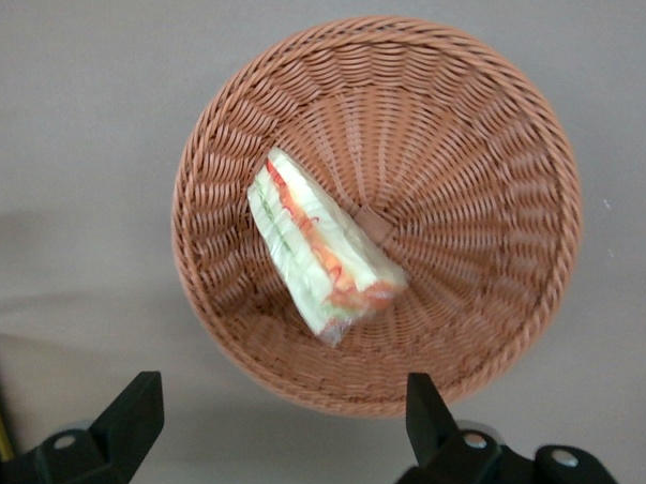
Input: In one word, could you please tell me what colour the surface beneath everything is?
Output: Grey
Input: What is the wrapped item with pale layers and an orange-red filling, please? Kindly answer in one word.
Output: Sandwich
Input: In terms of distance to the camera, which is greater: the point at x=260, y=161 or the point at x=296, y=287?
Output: point at x=260, y=161
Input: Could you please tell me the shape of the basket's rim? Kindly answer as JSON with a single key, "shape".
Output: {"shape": "round"}
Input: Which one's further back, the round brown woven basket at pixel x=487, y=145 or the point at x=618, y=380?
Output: point at x=618, y=380
